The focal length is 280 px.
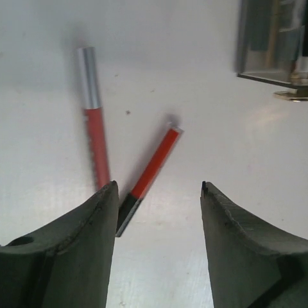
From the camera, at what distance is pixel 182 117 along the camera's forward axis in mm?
227

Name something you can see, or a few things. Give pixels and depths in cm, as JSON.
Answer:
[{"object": "silver cap", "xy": [90, 80], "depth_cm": 18.6}]

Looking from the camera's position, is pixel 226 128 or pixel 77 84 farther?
pixel 226 128

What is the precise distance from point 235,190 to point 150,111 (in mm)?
123

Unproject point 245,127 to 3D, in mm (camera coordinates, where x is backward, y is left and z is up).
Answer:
(-251, -84, 24)

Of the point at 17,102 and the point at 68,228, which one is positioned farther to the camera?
the point at 17,102

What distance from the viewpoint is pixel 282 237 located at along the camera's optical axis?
7.6 cm

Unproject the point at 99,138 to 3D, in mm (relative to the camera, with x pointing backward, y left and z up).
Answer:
(-199, 39, 11)

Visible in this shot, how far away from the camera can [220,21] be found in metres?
0.21

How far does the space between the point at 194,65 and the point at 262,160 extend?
0.12m

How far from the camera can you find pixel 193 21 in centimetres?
20.3

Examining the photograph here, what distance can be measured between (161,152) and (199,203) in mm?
74

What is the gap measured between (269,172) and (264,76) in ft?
0.34

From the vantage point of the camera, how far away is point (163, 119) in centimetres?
22.2

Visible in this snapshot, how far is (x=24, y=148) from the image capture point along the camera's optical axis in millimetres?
195

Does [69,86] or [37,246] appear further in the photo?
[69,86]

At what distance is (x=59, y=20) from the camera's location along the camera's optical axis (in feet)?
0.58

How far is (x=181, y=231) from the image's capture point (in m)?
0.27
